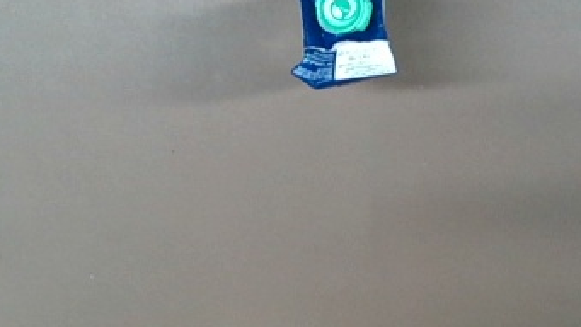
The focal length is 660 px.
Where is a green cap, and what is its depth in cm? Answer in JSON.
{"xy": [343, 9], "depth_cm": 42.2}
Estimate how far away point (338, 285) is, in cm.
66.0
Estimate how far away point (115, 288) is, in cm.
66.6
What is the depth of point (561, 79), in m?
0.612
